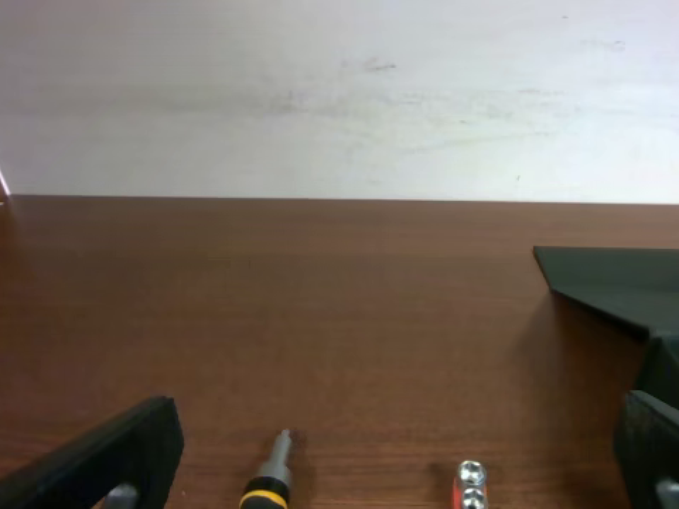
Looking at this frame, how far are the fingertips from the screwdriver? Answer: 18.7 cm.
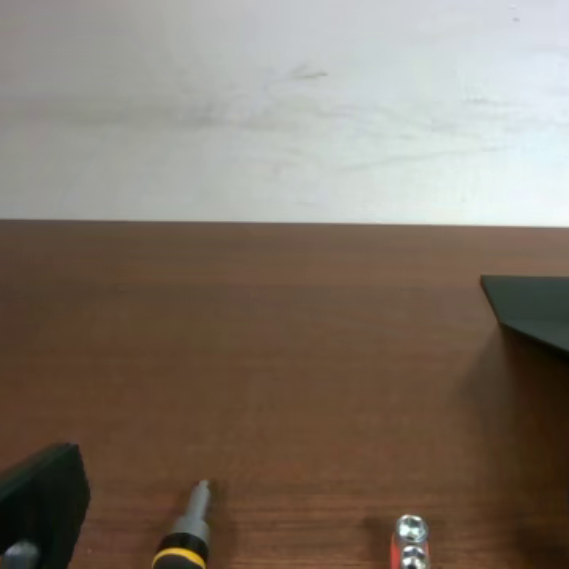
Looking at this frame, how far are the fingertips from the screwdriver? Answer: 18.5 cm.
